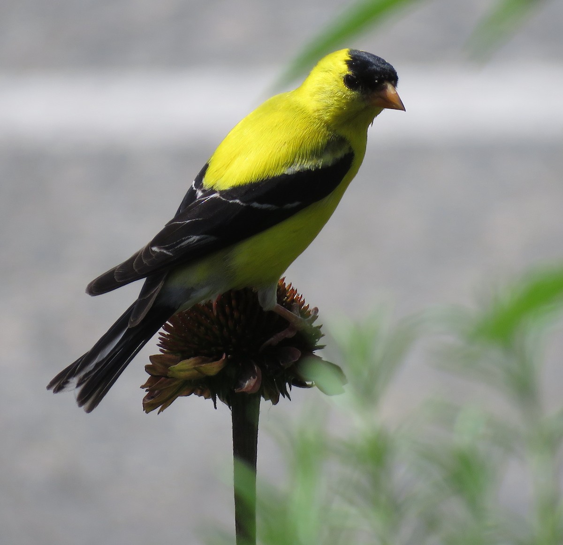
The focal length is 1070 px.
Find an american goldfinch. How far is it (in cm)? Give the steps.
Position in the image: (244, 209)
Edges: (61, 389), (388, 63)
Span in pixels = sqrt((388 - 61)^2 + (389 - 63)^2) = 462 px
True span: about 11.8 cm
Distance = focal length * true span / span in pixels = 1070 * 11.8 / 462 = 27.3 cm
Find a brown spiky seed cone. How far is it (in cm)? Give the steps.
Position in the image: (237, 351)
Edges: (146, 366), (320, 338)
Span in pixels = sqrt((320 - 146)^2 + (366 - 338)^2) = 176 px
True span: about 4.0 cm
Distance = focal length * true span / span in pixels = 1070 * 4.0 / 176 = 24.3 cm
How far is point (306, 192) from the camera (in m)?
0.273
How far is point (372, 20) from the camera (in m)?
0.135
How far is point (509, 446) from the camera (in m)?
0.235
